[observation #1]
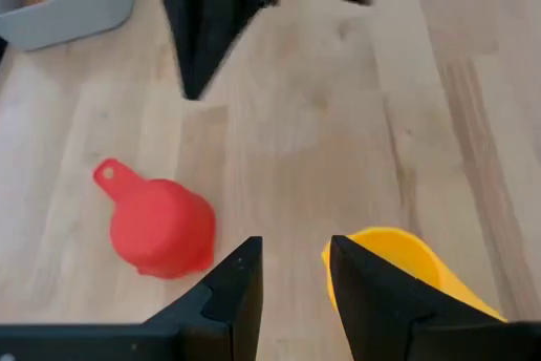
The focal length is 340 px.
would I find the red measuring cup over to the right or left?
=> left
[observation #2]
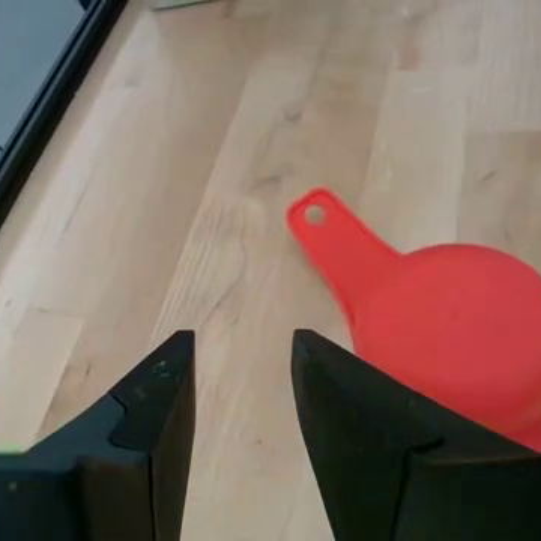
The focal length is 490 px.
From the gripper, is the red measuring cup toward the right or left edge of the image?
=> right
